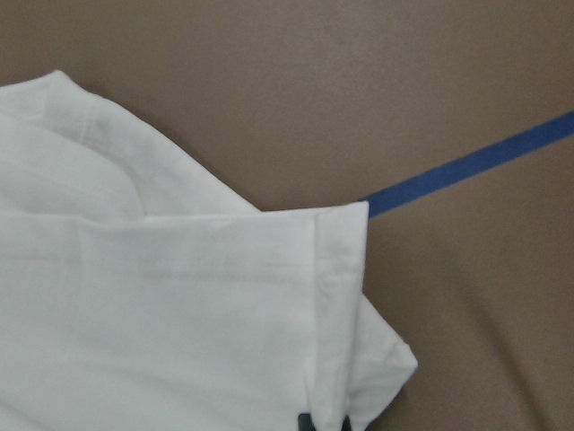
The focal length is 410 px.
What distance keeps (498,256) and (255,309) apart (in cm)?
11.3

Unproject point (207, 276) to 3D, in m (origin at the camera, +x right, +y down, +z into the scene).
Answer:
(-0.040, 0.031, 0.207)

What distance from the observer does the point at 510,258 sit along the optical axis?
7.06 inches

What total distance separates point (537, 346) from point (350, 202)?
99 millimetres

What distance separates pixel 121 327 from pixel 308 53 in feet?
0.546

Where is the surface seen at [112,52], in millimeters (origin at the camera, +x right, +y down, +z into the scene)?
(-89, -82, 210)

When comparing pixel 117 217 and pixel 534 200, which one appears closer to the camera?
pixel 534 200

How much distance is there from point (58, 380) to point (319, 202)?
0.539 ft

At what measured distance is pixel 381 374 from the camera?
17.5 centimetres

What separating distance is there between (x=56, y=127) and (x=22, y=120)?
0.021 m

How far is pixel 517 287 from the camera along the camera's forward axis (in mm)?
177

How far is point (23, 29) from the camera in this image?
0.217m

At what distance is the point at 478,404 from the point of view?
0.173 meters

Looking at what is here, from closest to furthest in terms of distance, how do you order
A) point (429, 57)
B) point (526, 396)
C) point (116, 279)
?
point (526, 396) → point (429, 57) → point (116, 279)

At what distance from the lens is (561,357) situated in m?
0.172

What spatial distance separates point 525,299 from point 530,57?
0.109 meters

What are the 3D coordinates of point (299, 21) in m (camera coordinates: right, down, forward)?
(0.005, -0.094, 0.203)

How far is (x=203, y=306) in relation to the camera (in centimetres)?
20.5

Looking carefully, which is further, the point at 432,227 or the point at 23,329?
the point at 23,329

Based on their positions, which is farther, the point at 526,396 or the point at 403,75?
the point at 403,75

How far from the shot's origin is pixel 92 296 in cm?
21.9

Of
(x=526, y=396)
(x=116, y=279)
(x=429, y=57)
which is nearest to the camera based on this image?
(x=526, y=396)

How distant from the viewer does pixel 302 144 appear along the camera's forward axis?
0.195 m
